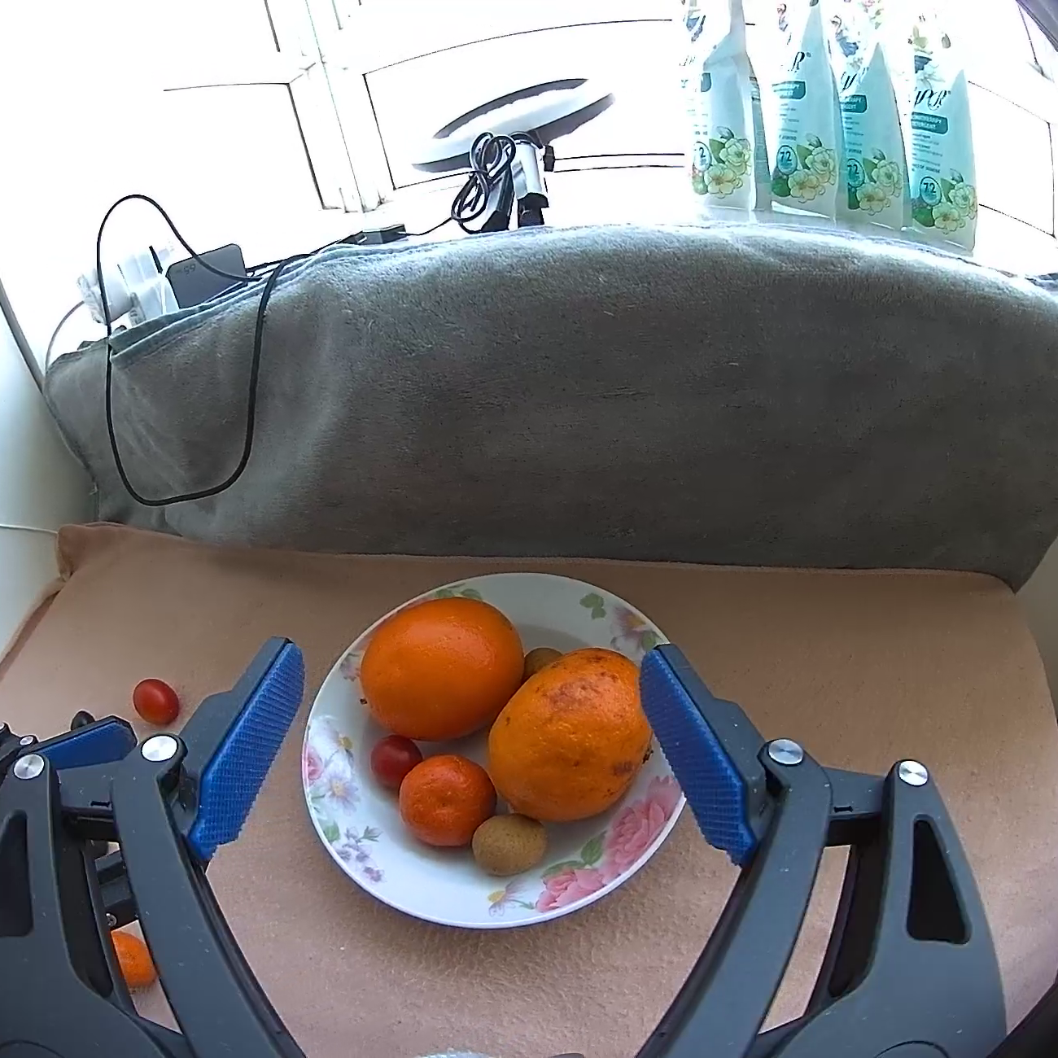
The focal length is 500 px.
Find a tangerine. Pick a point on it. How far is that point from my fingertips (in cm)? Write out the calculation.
Where the fingertips would meet: at (472, 651), depth ≈ 12.9 cm
Tangerine: at (444, 662), depth ≈ 19.8 cm
Forward = object depth − fingertip depth = 19.8 − 12.9 = 6.9 cm
Right of the fingertips ≈ -1.1 cm
Down from the fingertips ≈ 2.5 cm
Distance = √(forward² + right² + down²) = √(6.9² + (-1.1)² + 2.5²) = 7.4 cm
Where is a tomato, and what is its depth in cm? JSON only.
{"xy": [394, 754], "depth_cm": 20.4}
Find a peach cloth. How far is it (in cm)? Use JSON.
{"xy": [878, 670], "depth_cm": 18.4}
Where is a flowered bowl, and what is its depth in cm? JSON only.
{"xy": [593, 854], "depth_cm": 15.7}
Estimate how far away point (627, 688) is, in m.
0.162
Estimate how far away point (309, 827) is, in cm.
20.4
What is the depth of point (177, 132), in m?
0.494
